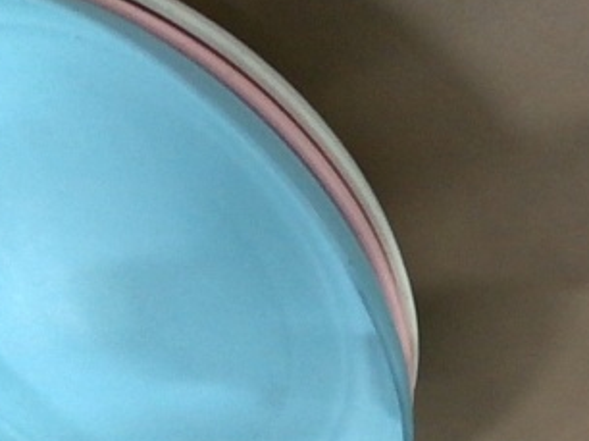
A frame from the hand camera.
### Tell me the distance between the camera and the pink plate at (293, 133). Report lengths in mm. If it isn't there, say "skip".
153

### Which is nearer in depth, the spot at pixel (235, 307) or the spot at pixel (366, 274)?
spot at pixel (366, 274)

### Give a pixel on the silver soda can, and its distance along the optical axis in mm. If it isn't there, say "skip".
skip

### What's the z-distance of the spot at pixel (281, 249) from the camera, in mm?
199

